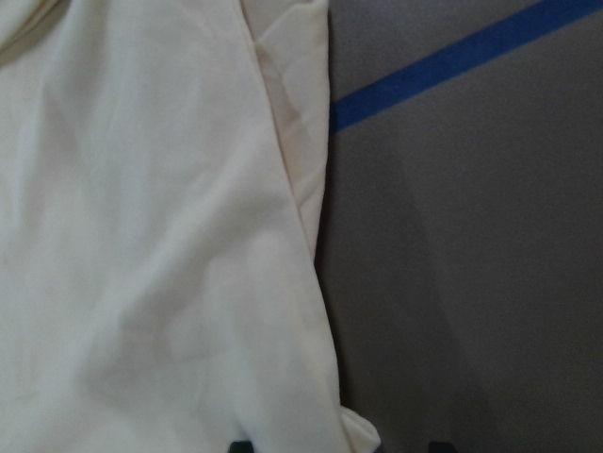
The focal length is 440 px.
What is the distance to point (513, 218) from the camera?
0.14 metres

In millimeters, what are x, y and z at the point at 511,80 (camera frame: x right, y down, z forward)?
(66, -46, 138)

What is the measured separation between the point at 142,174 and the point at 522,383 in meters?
0.15

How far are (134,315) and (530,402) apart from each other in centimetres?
13.8

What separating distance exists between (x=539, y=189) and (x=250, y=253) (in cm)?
9.5

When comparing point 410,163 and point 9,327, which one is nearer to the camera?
point 410,163

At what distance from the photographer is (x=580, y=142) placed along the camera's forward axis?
13.5 centimetres

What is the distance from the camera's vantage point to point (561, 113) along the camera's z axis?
0.444ft

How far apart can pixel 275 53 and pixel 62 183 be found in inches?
4.02

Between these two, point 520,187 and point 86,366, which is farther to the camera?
point 86,366

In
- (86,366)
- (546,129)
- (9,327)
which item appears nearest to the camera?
(546,129)

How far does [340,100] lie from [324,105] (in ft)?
0.04

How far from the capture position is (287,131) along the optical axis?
141 mm

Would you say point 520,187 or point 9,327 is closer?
point 520,187

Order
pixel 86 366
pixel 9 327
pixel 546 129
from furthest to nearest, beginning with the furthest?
pixel 9 327
pixel 86 366
pixel 546 129

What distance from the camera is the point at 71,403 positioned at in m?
0.17

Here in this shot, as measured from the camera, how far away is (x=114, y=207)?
16.4 cm

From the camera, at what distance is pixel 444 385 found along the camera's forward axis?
150 mm

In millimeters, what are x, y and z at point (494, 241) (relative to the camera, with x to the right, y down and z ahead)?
(63, 5, 143)

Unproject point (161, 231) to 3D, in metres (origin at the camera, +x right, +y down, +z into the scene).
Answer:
(-0.049, 0.002, 0.153)

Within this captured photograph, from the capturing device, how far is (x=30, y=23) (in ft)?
0.56

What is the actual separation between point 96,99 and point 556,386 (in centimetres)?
19.0

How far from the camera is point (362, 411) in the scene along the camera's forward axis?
0.517 ft
